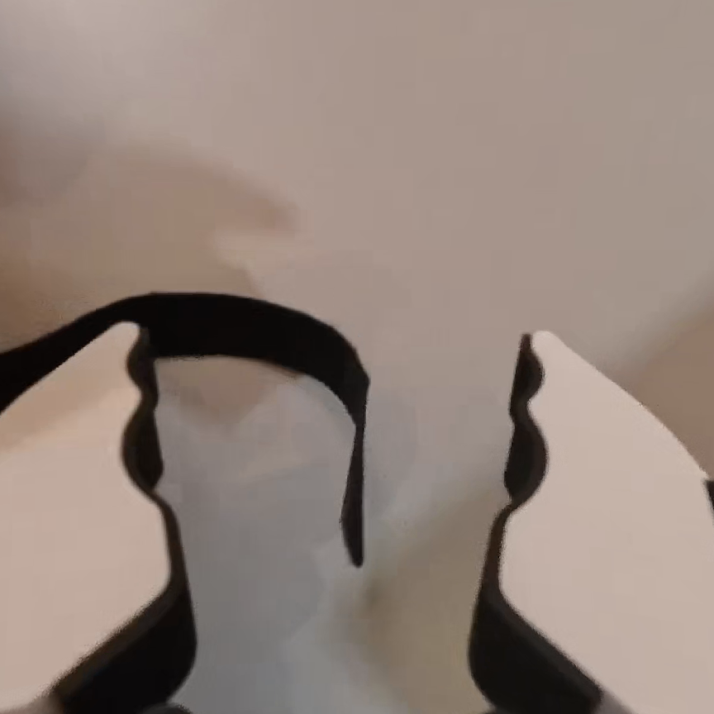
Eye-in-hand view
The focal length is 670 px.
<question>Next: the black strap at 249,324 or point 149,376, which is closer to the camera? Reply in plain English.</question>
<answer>Point 149,376 is nearer the lens.</answer>
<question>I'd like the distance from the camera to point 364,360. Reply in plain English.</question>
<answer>The depth is 19.1 cm.</answer>
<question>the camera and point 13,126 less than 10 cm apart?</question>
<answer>no</answer>
